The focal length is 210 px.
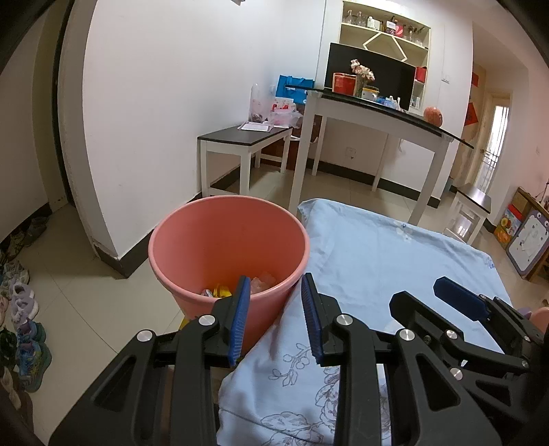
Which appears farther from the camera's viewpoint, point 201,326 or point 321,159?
point 321,159

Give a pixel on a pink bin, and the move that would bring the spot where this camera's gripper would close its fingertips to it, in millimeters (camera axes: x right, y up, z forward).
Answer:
(228, 240), offset (-89, 7, 265)

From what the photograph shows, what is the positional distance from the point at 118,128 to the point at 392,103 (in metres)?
1.347

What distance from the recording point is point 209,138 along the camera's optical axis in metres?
1.014

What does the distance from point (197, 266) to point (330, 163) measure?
1875 mm

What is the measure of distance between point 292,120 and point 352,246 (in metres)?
1.459

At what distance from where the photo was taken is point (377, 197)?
175.3cm

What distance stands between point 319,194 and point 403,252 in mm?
1314

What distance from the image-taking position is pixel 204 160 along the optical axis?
1.094 metres

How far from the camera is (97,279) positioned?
2.258 ft

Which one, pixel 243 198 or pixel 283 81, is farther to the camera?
pixel 283 81

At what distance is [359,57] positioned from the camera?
3.815 feet

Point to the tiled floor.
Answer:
(86, 309)

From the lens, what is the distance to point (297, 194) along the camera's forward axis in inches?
38.81

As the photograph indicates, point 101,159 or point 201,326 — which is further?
point 101,159

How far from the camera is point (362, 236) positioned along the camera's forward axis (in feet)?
1.243

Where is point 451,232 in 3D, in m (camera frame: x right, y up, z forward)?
(1.292, -0.047, 1.158)

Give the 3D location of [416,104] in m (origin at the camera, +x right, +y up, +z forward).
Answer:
(1.333, 1.155, 1.425)

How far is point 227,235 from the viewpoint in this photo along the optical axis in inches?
15.40
